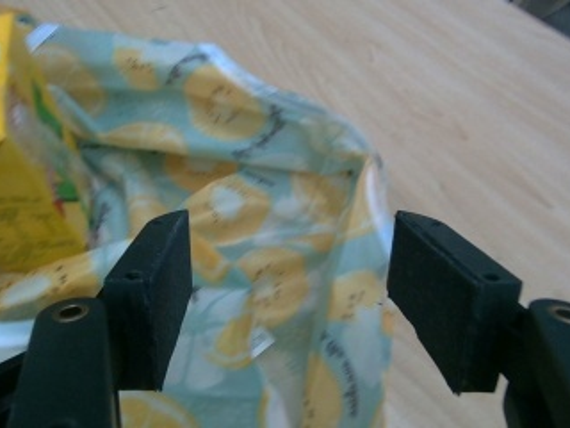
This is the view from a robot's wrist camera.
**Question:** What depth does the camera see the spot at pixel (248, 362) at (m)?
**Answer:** Its depth is about 0.186 m.

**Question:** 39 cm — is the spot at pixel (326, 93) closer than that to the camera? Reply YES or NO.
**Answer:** YES

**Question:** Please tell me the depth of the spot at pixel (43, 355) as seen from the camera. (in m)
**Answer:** Roughly 0.053 m.

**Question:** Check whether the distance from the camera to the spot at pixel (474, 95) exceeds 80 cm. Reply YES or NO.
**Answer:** NO

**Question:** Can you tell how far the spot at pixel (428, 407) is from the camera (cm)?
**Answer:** Estimated at 19.3 cm.

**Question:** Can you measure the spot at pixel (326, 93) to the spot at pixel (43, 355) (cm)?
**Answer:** ~27.8 cm

